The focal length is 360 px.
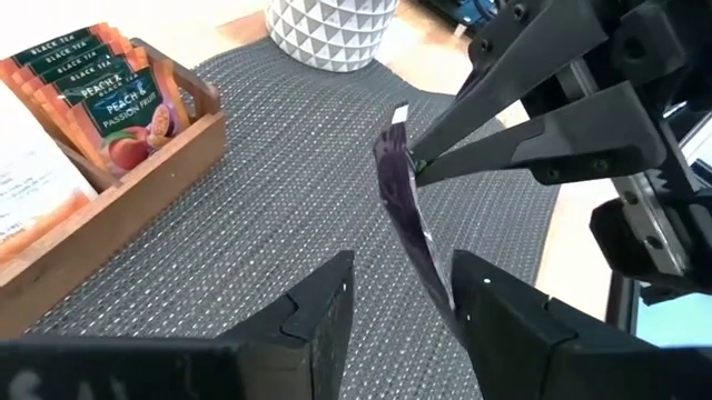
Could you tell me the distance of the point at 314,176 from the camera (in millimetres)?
315

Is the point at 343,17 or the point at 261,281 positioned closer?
the point at 261,281

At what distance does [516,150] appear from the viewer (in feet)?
0.431

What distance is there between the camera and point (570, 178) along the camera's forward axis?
138 millimetres

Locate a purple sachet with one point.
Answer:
[403, 211]

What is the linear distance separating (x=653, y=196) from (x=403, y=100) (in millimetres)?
306

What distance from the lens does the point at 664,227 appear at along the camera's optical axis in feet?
0.448

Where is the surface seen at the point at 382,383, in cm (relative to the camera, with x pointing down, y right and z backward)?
(12.3, 1.6, -24.5)

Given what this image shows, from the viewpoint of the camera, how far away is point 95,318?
0.207 m

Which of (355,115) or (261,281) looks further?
(355,115)

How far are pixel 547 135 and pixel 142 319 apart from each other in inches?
9.31

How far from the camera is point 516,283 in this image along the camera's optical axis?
81 millimetres

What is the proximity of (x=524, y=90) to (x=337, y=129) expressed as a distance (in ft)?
0.782

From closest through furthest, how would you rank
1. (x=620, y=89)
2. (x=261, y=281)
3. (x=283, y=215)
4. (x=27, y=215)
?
1. (x=620, y=89)
2. (x=27, y=215)
3. (x=261, y=281)
4. (x=283, y=215)

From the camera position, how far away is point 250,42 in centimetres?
37.5

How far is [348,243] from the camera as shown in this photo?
0.292m

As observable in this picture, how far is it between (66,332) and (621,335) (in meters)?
0.255

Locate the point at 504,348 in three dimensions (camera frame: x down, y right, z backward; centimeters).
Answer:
(2.8, 2.9, -7.1)
